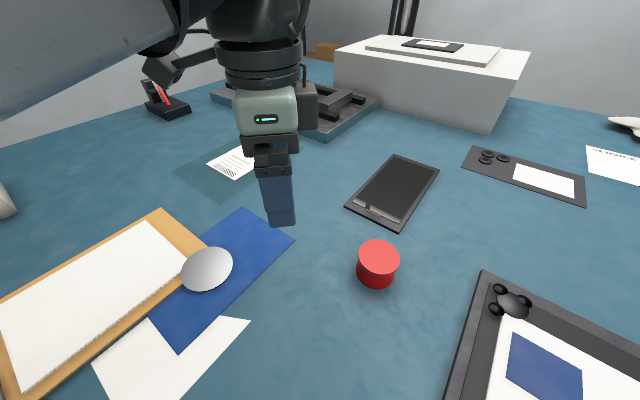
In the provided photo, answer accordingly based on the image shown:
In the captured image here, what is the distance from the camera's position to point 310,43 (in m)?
2.784

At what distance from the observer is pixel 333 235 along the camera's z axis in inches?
20.11

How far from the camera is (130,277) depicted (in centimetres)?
42.7

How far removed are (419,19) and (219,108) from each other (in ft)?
6.602

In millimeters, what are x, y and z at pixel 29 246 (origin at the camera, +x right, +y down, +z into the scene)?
(-594, 95, 493)

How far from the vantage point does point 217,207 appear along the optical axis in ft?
1.881

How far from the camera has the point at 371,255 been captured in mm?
413

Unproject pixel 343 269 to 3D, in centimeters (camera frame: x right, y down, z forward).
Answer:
(4.4, 13.0, 45.2)

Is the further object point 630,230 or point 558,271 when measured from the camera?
point 630,230

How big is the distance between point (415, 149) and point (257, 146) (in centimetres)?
66.7

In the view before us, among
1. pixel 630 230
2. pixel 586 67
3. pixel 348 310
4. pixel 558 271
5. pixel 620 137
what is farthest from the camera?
pixel 586 67

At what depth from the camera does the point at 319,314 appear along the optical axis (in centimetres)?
39.3

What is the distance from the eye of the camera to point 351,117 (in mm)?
843

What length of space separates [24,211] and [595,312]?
1167 millimetres

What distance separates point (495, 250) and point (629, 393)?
9.12 inches

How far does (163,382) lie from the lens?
1.073 ft

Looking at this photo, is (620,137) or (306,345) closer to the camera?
(306,345)

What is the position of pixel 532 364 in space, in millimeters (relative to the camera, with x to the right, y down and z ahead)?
(285, 221, 323)

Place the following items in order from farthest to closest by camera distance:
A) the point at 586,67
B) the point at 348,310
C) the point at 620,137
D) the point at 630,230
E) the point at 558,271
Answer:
the point at 586,67 > the point at 620,137 > the point at 630,230 > the point at 558,271 > the point at 348,310

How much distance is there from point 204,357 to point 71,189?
60.6 cm

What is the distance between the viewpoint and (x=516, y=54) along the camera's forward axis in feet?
2.983

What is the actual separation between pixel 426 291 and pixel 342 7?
2.825 meters

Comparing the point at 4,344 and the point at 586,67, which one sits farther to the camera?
the point at 586,67
